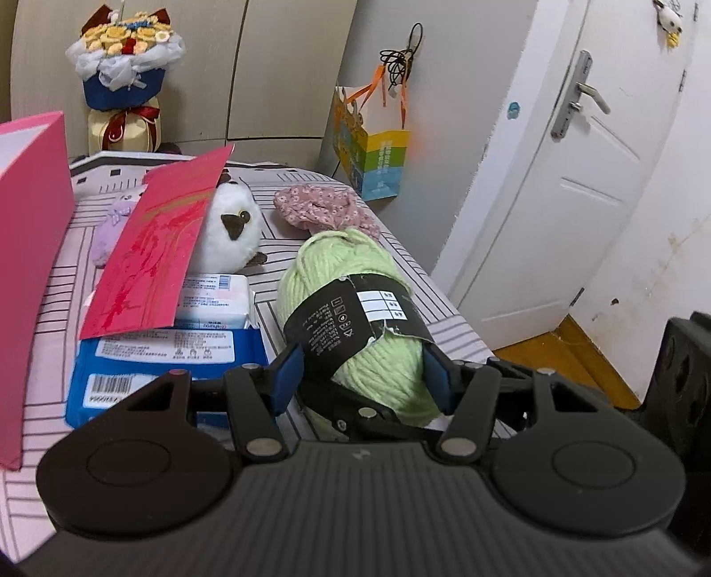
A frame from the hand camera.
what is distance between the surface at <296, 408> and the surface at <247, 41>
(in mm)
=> 959
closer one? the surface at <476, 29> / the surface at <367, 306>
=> surface at <367, 306>
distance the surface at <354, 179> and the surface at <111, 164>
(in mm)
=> 555
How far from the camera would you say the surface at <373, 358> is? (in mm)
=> 137
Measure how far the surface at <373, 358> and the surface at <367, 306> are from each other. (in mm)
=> 25
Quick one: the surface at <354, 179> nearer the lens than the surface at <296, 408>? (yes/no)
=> No
